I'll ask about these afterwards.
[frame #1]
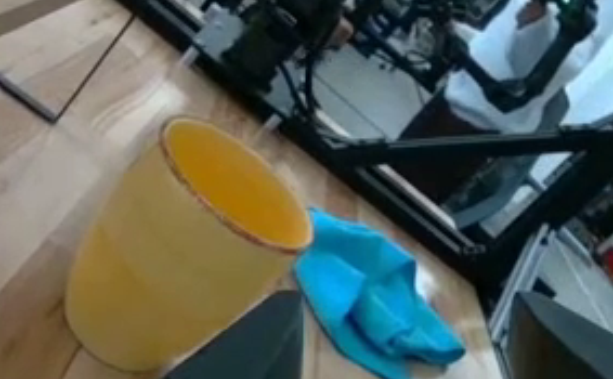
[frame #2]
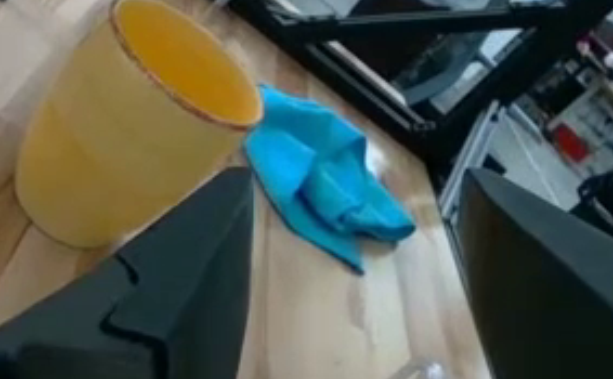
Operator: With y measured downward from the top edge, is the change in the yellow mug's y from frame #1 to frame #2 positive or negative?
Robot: Negative.
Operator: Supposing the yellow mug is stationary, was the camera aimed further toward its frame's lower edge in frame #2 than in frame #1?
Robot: Yes.
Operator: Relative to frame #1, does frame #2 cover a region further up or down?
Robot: Down.
